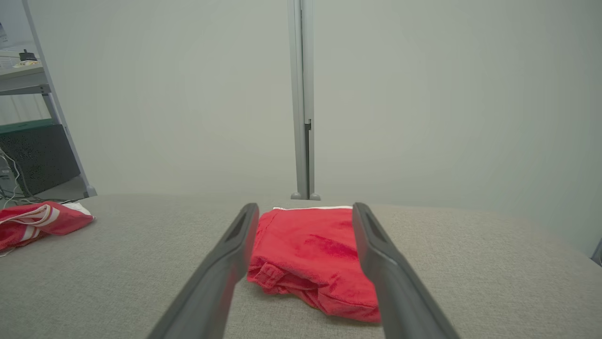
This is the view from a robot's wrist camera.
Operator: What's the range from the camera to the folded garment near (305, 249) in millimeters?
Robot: 259 mm
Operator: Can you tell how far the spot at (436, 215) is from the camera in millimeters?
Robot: 430 mm
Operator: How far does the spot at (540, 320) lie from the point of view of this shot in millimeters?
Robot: 217 mm
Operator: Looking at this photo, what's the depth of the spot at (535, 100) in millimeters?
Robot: 600 mm
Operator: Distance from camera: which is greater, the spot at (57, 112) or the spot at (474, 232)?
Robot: The spot at (57, 112)
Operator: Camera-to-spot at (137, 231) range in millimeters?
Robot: 387 mm
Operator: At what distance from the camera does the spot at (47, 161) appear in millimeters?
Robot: 1636 mm
